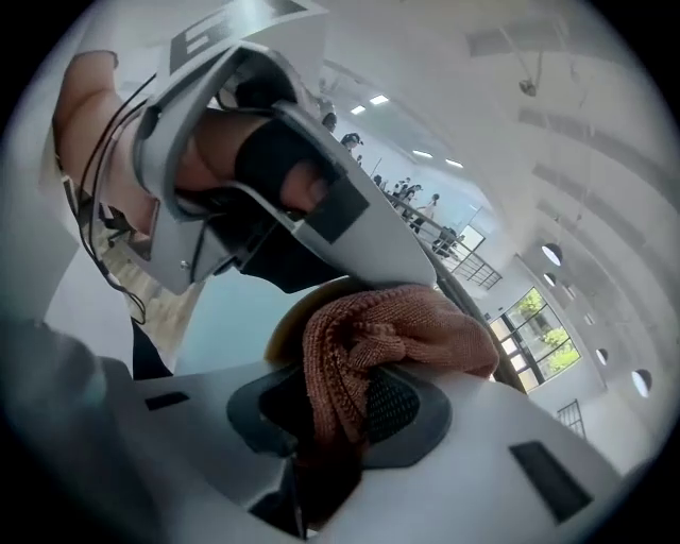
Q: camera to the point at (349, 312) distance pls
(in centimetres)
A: 8.4cm
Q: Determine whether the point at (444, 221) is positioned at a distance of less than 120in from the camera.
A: no
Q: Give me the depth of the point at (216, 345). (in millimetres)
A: 335mm
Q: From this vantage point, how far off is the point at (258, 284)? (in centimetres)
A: 50.9cm
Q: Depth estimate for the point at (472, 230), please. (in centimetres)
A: 429.8cm
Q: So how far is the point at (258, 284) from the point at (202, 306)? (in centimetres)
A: 19.3cm
